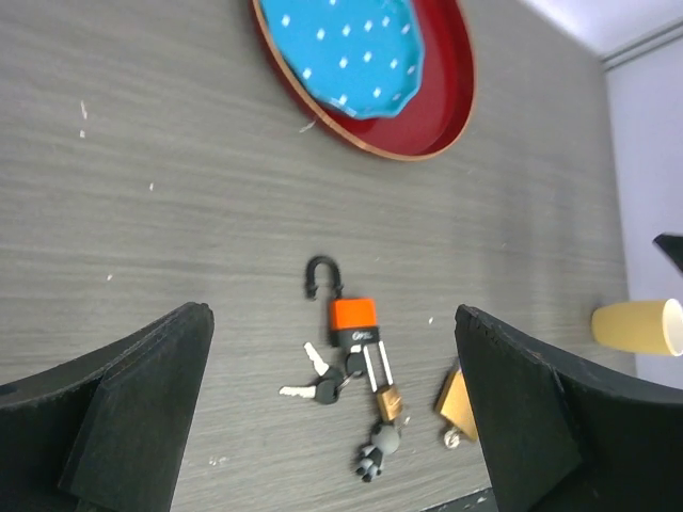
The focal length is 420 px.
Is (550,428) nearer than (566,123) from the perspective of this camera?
Yes

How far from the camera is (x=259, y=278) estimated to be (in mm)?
351

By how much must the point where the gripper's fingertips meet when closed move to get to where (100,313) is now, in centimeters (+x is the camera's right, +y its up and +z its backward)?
(-16.0, -1.9, -13.2)

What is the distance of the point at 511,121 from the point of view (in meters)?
0.602

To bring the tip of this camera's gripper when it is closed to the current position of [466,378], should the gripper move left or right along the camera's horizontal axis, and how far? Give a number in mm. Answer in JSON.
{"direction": "right", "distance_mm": 44}

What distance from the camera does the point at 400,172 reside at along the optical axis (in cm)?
46.1

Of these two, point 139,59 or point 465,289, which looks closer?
point 139,59

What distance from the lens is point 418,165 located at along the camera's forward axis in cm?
47.8

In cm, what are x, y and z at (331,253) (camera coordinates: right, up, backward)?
(-1.1, 0.5, -39.4)

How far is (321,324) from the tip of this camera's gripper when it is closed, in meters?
0.234

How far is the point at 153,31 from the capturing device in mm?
325

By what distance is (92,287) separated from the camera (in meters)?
0.280

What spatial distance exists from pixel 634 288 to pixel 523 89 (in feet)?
1.423

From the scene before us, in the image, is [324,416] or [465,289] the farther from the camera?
[465,289]

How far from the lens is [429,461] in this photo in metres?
0.432

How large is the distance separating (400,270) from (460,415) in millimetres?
167

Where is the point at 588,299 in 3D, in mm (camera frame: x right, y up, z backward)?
(394, -66, -666)

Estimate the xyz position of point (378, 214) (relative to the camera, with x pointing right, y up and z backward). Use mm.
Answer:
(37, 45, -434)

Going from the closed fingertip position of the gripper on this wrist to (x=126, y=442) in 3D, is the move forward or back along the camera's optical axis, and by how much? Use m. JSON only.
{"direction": "back", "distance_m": 0.061}

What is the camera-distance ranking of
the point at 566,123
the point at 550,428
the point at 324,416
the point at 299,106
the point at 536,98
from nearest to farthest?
the point at 550,428
the point at 324,416
the point at 299,106
the point at 536,98
the point at 566,123

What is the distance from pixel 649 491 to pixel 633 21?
966mm

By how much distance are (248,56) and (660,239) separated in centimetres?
46.5

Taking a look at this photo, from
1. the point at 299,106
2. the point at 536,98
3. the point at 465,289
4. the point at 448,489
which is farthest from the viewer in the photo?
the point at 536,98

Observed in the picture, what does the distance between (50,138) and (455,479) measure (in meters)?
0.482

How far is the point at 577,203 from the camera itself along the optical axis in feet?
2.246

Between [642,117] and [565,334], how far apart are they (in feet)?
1.604

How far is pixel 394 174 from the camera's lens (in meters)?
0.454
